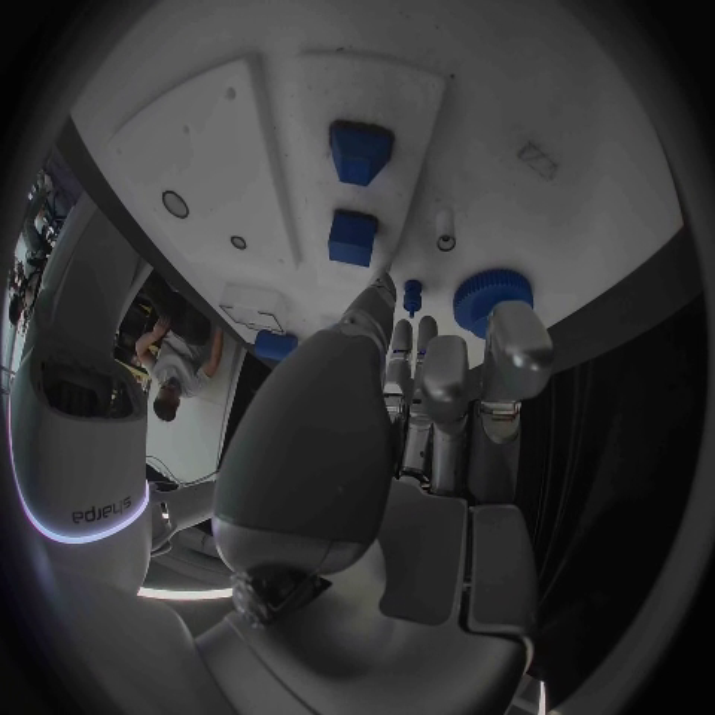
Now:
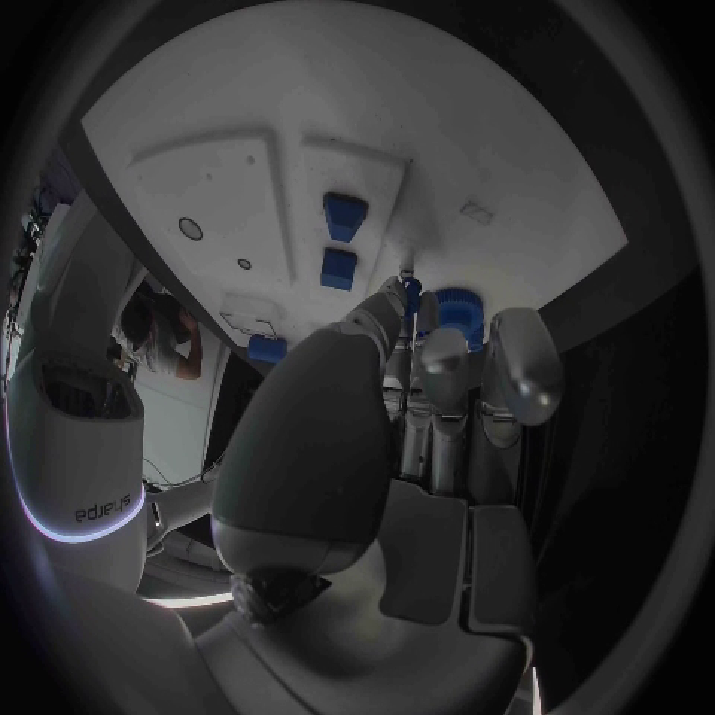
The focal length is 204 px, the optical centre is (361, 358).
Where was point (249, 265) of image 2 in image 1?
[244, 244]
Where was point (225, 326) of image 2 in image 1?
[229, 321]
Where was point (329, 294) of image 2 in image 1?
[342, 276]
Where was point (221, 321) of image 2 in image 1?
[223, 314]
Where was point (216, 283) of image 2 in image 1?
[215, 272]
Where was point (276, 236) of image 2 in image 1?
[271, 198]
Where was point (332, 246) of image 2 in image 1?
[344, 207]
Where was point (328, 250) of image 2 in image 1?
[338, 213]
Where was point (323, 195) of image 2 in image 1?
[329, 127]
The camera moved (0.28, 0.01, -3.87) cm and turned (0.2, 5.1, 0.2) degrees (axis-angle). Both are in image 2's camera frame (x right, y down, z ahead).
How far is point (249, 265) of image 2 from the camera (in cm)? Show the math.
In image 1: (244, 244)
Lens distortion: too large to triangulate
Estimated depth ≈ 15.2 cm
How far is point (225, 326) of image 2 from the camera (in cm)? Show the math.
In image 1: (229, 321)
Lens distortion: too large to triangulate
Estimated depth ≈ 31.7 cm
